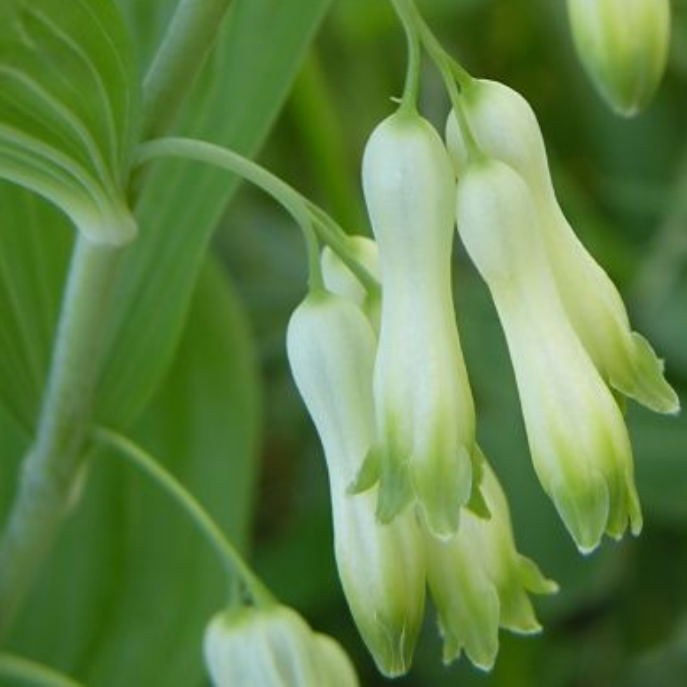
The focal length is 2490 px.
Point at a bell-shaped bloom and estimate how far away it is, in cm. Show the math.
Location: (417, 329)
Opposite edges: (407, 110), (431, 530)
Apparent span = sqrt((431 - 407)**2 + (530 - 110)**2) = 421 px
Actual span ~ 1.8 cm
Depth = focal length * actual span / apparent span = 2490 * 1.8 / 421 = 10.6 cm
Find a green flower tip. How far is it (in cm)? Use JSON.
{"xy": [645, 377], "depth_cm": 10.7}
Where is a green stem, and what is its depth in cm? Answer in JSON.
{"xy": [52, 442], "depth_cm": 11.8}
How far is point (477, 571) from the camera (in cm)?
10.9
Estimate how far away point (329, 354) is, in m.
0.110
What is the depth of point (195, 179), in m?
0.125
